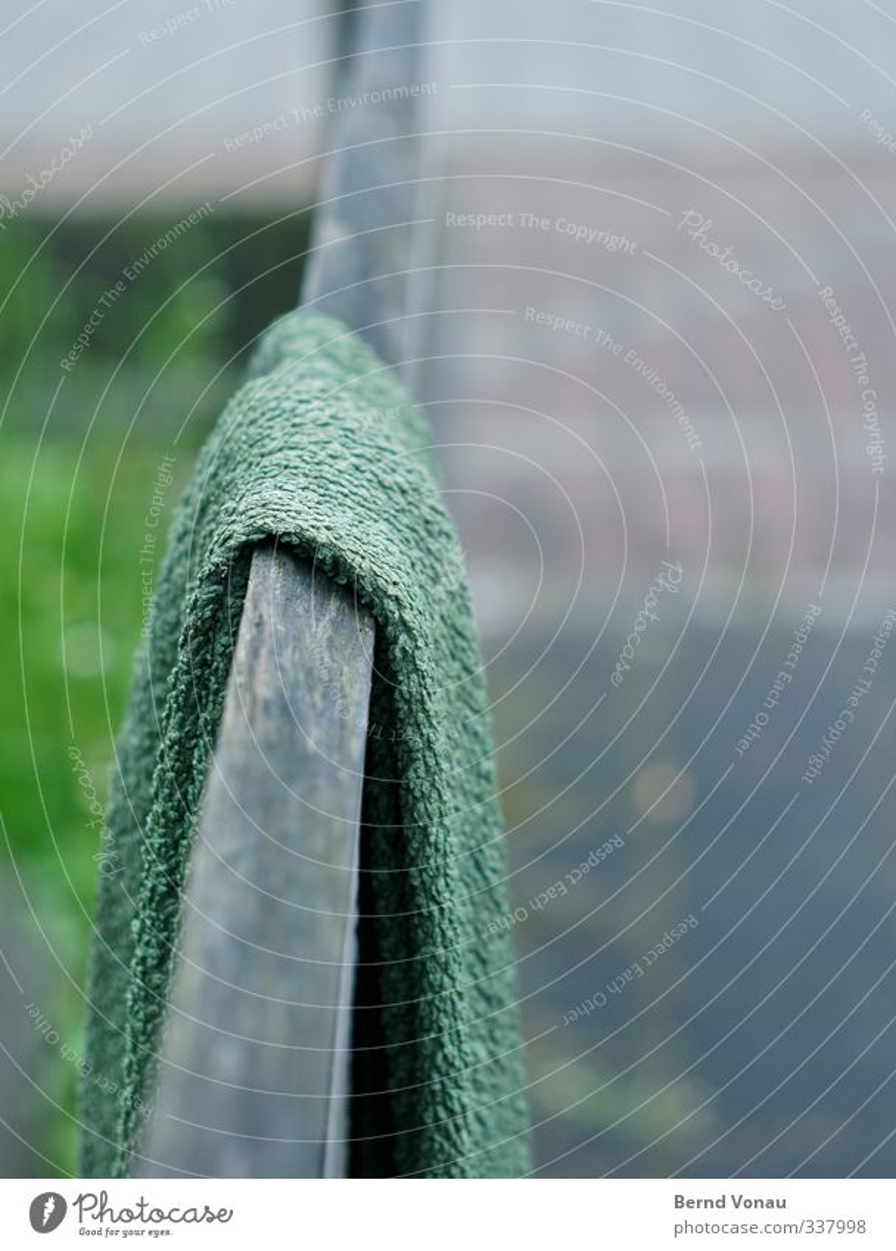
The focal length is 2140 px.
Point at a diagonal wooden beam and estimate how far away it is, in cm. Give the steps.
Location: (271, 896)
Opposite edges: (240, 1175), (307, 565)
Span in pixels = √((307 − 240)² + (1175 − 565)²) = 614 px
Physical span ≈ 18.5 cm
Depth = focal length × physical span / span in pixels = 2140 × 18.5 / 614 = 64.5 cm
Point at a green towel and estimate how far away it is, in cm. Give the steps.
Location: (435, 747)
Opposite edges: (299, 311), (358, 1172)
Span in pixels = √((358 − 299)² + (1172 − 311)²) = 863 px
Physical span ≈ 31.9 cm
Depth = focal length × physical span / span in pixels = 2140 × 31.9 / 863 = 79.1 cm
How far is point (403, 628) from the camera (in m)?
0.698
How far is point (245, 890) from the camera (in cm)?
64.0
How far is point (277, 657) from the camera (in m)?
0.667
